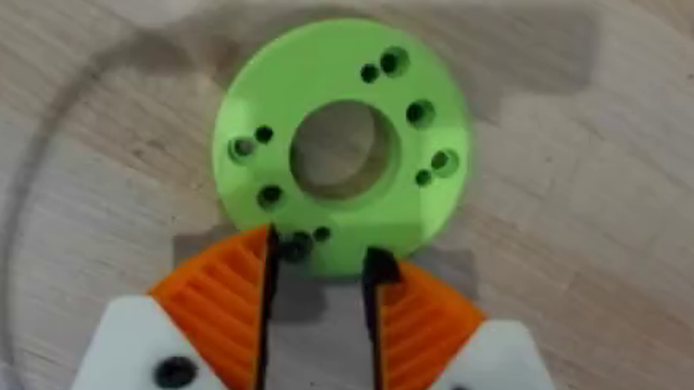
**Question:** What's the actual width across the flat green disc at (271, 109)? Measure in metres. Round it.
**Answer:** The flat green disc at (271, 109) measures 0.09 m across.

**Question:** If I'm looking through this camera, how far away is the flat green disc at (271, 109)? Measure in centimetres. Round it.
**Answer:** The flat green disc at (271, 109) is at a depth of 19 cm.

